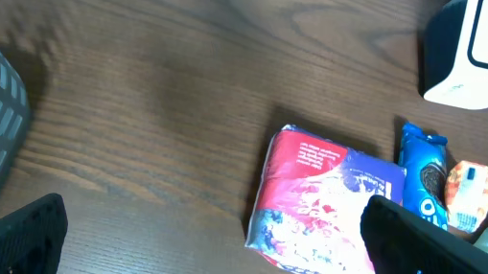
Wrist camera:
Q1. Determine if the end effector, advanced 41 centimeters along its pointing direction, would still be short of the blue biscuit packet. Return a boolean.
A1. false

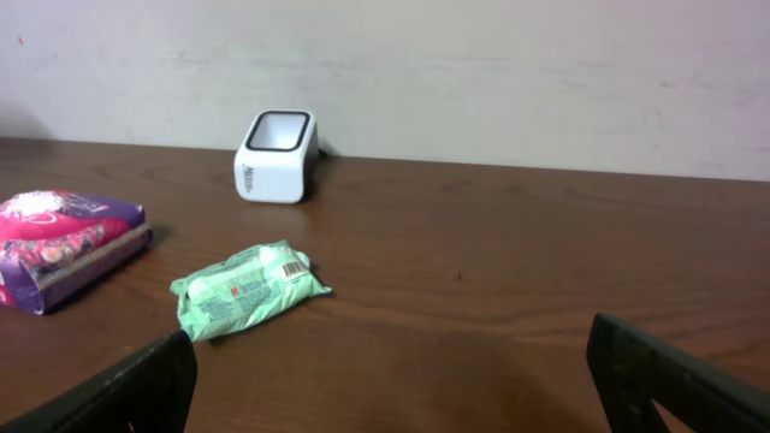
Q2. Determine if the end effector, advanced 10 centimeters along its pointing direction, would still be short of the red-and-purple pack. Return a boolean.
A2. true

